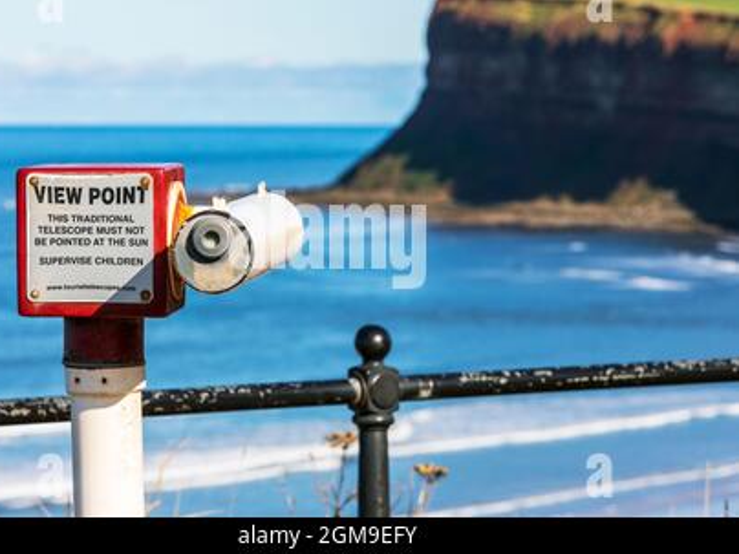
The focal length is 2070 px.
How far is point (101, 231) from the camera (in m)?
3.209
